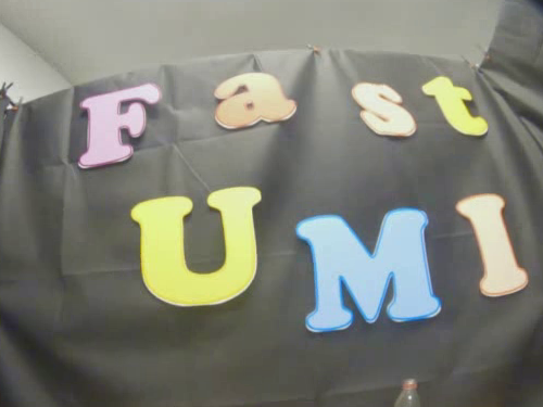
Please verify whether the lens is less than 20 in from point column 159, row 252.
No.
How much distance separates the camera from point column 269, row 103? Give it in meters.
1.111 m.
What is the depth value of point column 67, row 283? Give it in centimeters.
81.4 cm.
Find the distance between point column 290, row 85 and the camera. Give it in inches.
45.3 in.
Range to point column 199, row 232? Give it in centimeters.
90.8 cm.
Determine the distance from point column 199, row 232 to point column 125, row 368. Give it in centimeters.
45.5 cm.
